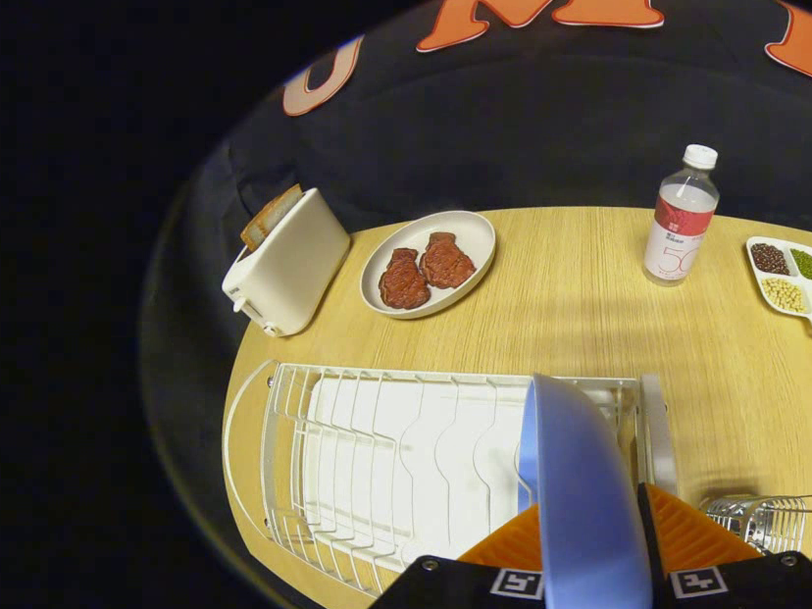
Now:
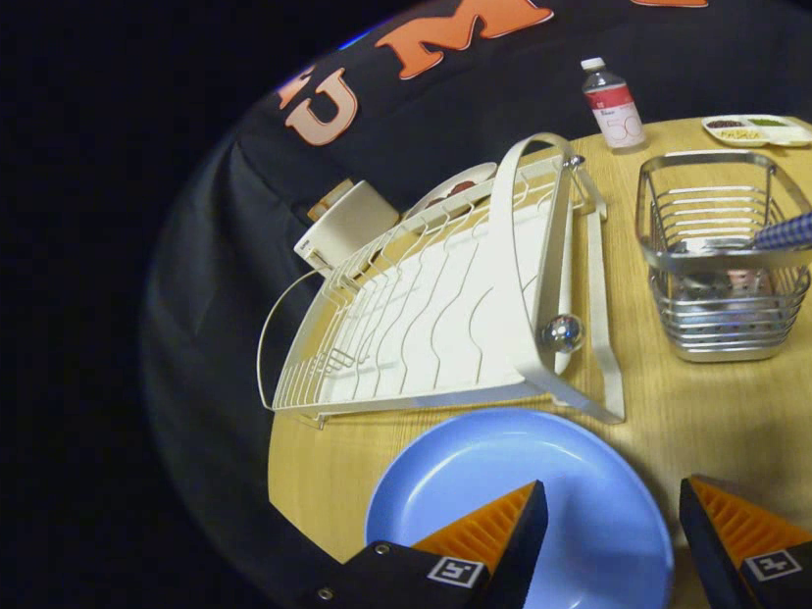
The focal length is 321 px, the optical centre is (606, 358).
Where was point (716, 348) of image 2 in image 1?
hidden
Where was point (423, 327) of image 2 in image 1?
[435, 502]
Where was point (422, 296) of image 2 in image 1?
[417, 454]
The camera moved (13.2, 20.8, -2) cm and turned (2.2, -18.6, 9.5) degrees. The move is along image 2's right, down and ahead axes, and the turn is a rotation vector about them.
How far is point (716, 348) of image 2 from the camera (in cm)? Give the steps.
Same point in image 1: hidden, so can't triangulate
Depth by eye ~ 15.6 cm
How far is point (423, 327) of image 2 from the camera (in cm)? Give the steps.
Same point in image 1: (435, 502)
Lens distortion: too large to triangulate
Depth by eye ~ 27.5 cm
